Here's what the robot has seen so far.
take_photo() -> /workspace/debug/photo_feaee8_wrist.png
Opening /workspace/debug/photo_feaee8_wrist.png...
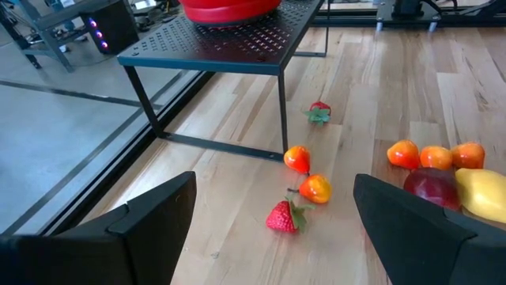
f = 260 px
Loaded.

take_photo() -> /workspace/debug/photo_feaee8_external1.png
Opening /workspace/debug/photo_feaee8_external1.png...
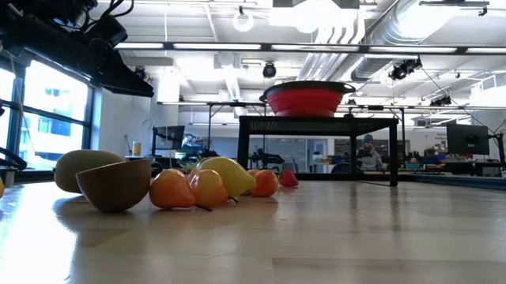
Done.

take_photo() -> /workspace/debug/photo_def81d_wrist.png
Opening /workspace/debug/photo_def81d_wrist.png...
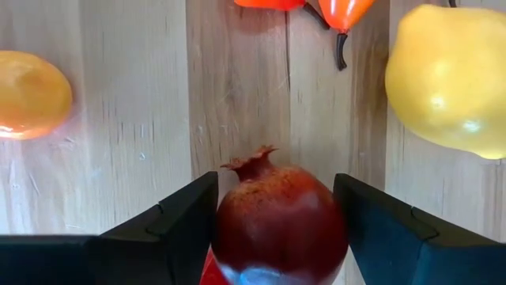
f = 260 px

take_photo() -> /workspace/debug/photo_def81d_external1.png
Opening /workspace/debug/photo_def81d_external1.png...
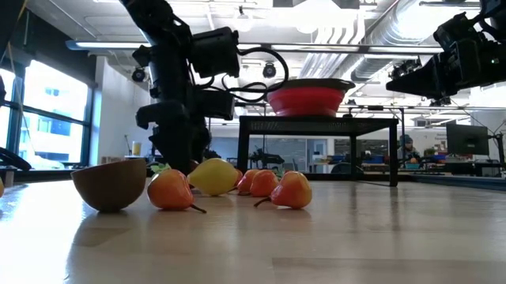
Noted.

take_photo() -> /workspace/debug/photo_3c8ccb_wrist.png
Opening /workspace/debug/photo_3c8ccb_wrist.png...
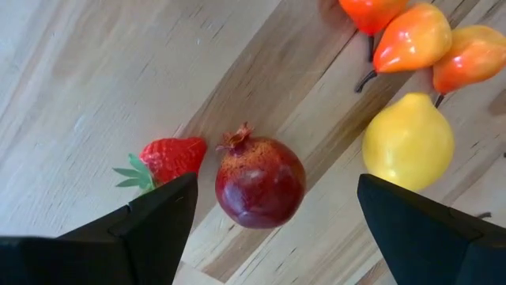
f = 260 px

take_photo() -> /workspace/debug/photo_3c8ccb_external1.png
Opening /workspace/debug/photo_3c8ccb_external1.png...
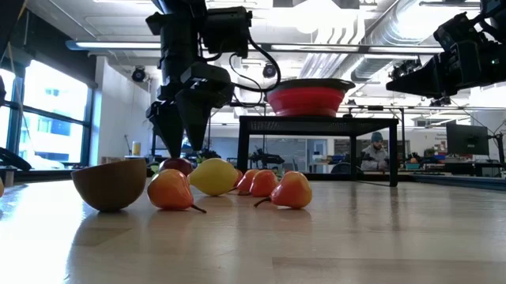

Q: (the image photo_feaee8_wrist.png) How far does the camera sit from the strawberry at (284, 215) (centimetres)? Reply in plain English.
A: The strawberry at (284, 215) sits 25.4 centimetres from the camera.
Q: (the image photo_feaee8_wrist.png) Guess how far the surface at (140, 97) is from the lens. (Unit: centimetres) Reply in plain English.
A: Along the camera's viewing axis, the surface at (140, 97) is 36.8 centimetres out.
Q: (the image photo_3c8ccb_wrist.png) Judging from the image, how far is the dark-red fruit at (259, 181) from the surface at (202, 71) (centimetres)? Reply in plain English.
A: The estimated distance from the surface at (202, 71) to the dark-red fruit at (259, 181) is 6.7 centimetres.
